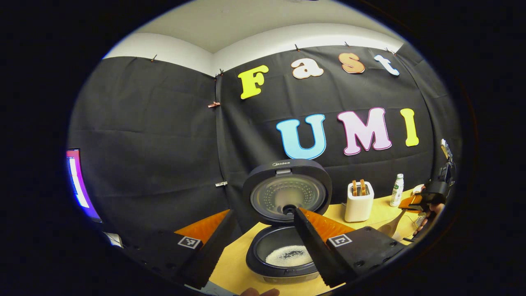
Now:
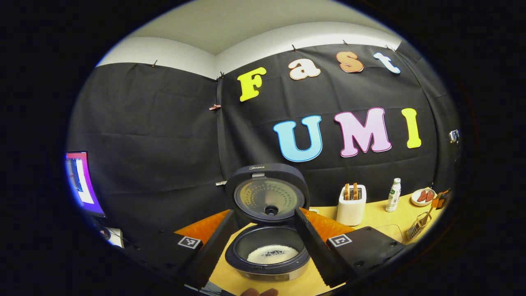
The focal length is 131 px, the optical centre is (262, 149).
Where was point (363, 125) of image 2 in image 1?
[365, 124]
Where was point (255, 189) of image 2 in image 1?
[276, 187]
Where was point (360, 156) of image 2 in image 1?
[362, 154]
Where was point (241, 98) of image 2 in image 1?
[242, 96]
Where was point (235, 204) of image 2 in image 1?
[248, 205]
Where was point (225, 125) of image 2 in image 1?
[225, 123]
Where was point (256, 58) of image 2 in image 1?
[257, 57]
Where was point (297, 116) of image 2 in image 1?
[300, 115]
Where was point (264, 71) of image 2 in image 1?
[266, 69]
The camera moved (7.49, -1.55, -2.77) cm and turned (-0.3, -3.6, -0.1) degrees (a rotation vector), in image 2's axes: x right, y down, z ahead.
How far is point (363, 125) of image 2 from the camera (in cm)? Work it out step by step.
Match in image 1: (365, 124)
Lens distortion: too large to triangulate
Depth ≈ 62.2 cm
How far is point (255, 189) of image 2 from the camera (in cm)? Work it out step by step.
Match in image 1: (276, 187)
Lens distortion: too large to triangulate
Depth ≈ 36.0 cm
